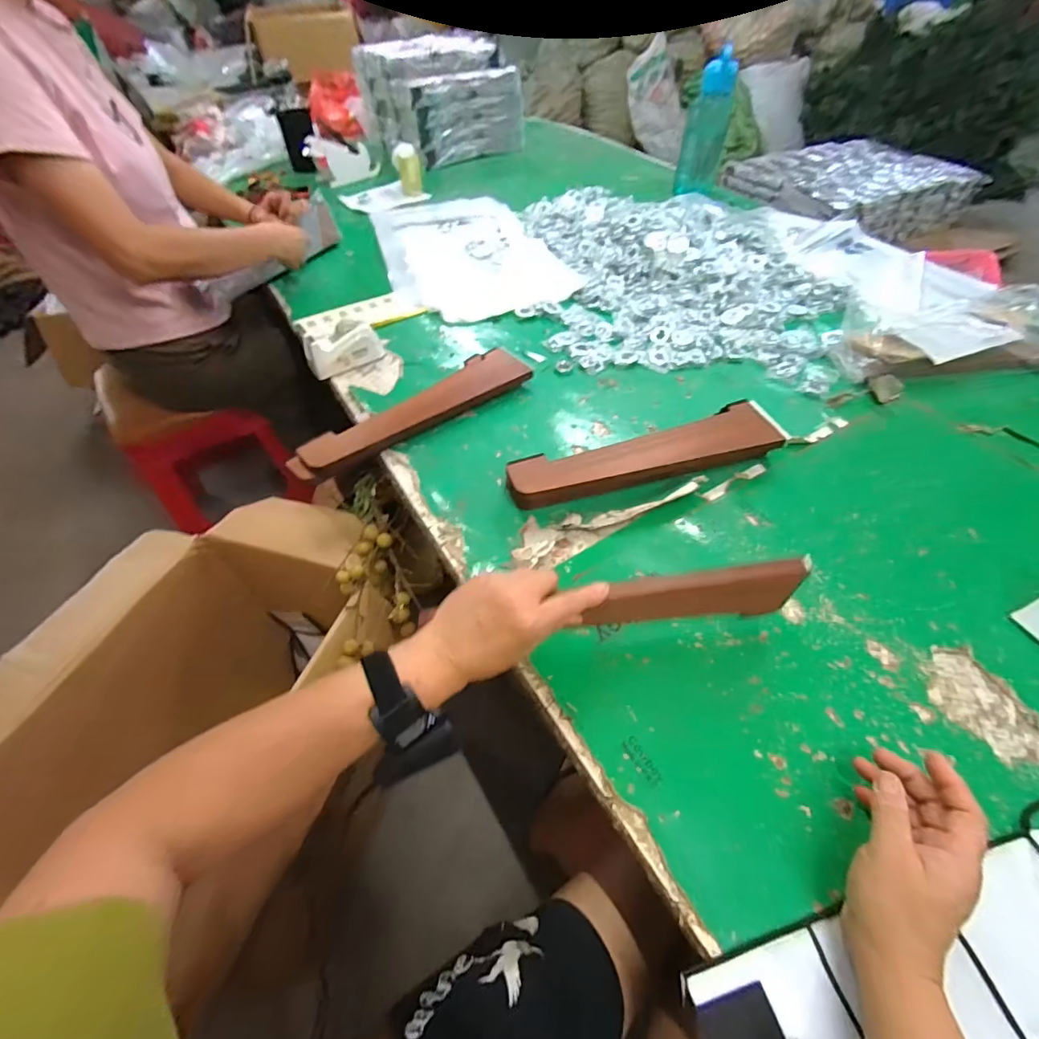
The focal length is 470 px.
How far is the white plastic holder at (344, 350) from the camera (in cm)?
76.6
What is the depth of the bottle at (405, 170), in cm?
124.6
